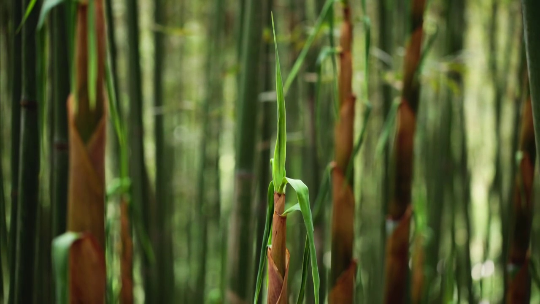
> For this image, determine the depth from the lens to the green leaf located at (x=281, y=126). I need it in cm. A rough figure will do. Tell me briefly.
Approximately 100 cm.
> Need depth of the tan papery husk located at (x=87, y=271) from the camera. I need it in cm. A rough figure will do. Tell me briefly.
102 cm from the camera.
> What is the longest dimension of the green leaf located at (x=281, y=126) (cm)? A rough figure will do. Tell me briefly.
I'd say 25 cm.
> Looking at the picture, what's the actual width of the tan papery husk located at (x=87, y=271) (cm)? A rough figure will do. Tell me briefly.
Maybe 5 cm.
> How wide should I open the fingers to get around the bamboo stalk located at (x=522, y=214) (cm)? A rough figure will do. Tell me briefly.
Somewhere near 4 cm.
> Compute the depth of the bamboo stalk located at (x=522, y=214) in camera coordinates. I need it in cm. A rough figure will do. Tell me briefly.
141 cm, roughly.
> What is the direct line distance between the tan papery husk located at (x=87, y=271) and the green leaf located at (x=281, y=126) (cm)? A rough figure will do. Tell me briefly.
About 34 cm, straight-line.
